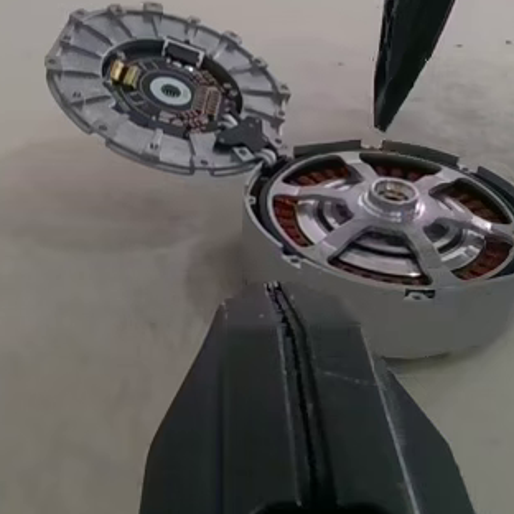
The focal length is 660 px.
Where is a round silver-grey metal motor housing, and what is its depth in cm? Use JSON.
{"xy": [425, 244], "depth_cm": 18.6}
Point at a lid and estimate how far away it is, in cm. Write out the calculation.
Position in the image: (170, 89)
Endpoints: (53, 47), (279, 132)
Span in the image = sqrt((279 - 53)**2 + (132 - 47)**2) = 241 px
True span ~ 8.2 cm
Depth = focal length * true span / span in the image = 660 * 8.2 / 241 = 22.5 cm
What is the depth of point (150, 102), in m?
0.22
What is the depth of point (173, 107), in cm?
22.3
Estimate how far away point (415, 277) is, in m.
0.18
